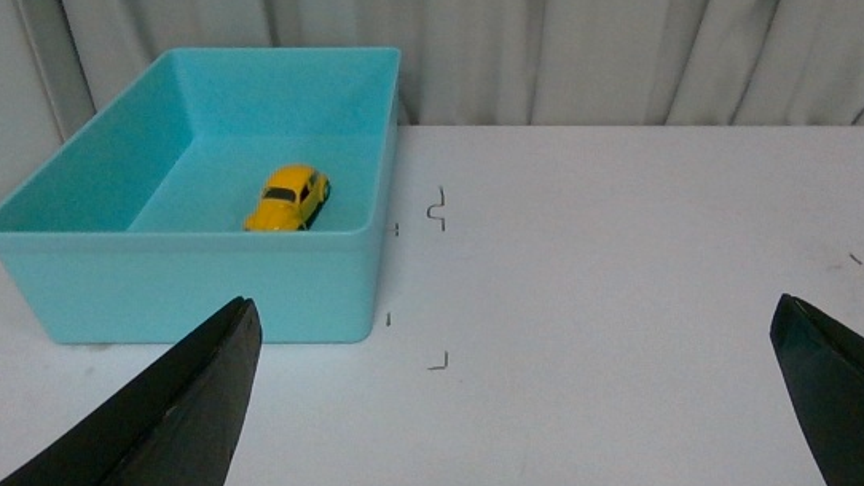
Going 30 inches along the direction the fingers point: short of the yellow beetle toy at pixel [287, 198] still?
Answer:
No.
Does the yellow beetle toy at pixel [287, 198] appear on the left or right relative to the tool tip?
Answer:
Left.
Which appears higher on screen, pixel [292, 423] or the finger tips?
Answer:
The finger tips.
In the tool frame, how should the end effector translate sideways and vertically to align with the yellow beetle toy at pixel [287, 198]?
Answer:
Left 5.2 inches / down 7.7 inches.
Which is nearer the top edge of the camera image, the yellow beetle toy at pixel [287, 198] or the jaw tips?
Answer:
The yellow beetle toy at pixel [287, 198].
